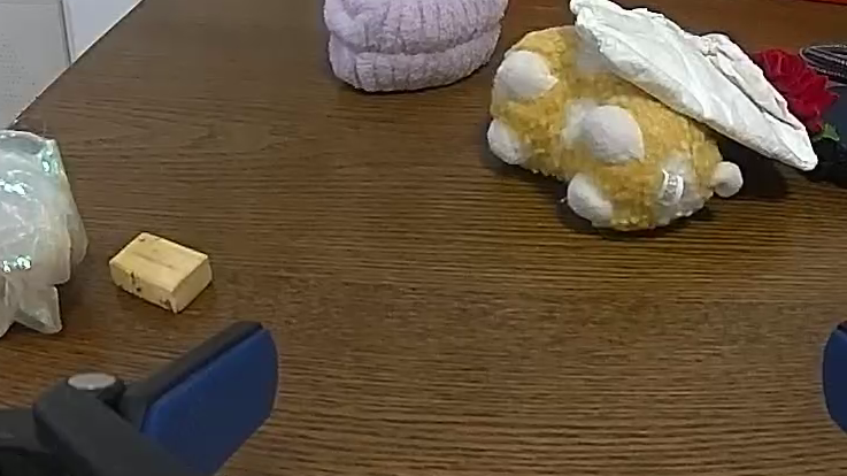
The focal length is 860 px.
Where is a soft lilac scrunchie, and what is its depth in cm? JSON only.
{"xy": [415, 21], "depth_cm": 38.9}
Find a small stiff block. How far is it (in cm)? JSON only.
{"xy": [160, 268], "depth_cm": 26.5}
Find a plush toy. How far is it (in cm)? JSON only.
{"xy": [614, 145], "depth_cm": 29.9}
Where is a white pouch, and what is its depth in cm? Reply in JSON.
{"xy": [694, 76], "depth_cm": 31.9}
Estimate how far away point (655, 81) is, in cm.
30.3
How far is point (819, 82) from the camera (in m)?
0.380
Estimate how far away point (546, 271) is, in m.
0.304
